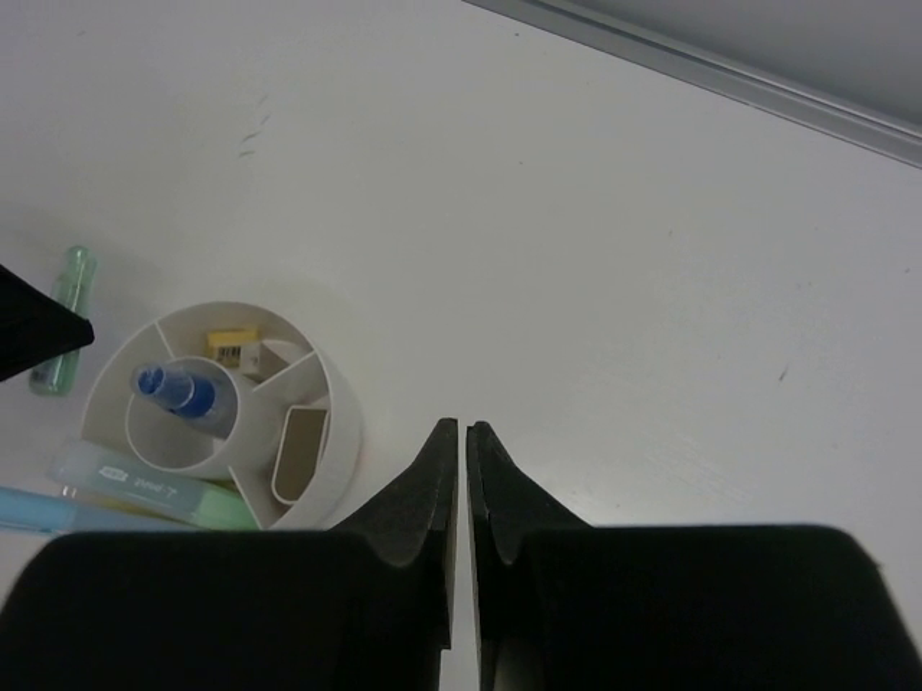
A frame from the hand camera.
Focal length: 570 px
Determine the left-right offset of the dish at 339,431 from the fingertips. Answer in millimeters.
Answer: 74 mm left.
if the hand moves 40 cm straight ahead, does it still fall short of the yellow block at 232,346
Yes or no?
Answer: No.
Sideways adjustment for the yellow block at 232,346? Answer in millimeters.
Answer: I'd say 152 mm left.
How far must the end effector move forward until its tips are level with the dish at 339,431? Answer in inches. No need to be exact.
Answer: 4 in along the approach axis.
